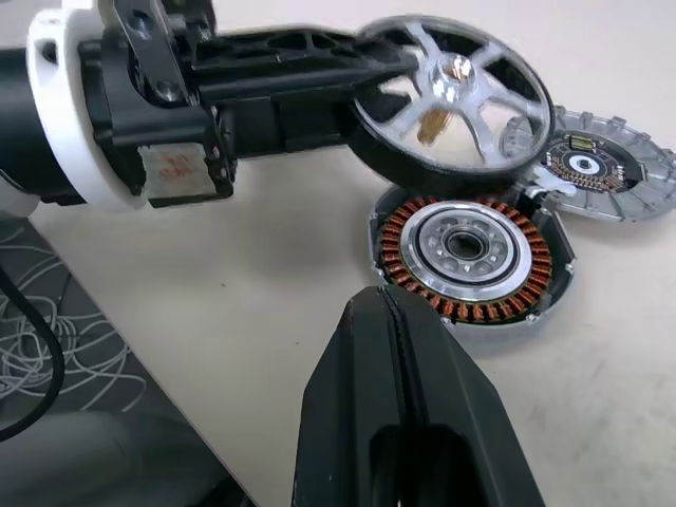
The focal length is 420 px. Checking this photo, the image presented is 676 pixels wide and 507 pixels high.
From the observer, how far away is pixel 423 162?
0.13 metres

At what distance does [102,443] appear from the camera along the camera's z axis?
340mm

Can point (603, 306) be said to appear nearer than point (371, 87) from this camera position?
No

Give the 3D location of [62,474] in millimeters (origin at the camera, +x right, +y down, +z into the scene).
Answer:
(-201, 166, 308)

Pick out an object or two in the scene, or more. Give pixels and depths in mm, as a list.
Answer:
- housing (470, 254): 187 mm
- rotor (452, 94): 145 mm

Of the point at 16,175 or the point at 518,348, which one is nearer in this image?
the point at 16,175

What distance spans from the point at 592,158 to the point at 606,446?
148 millimetres

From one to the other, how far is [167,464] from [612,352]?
34.4 cm

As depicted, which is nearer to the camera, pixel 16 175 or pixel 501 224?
pixel 16 175

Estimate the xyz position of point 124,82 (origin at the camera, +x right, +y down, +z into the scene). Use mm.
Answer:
(-57, -46, 113)

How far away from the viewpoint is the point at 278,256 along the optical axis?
212 millimetres

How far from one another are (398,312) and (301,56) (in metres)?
0.09

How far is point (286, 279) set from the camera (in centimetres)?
20.4

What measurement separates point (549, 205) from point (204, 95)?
161 mm

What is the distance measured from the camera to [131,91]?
11.2cm

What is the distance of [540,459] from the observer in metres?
0.15

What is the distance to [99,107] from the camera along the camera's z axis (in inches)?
4.52

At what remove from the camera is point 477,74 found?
0.15m
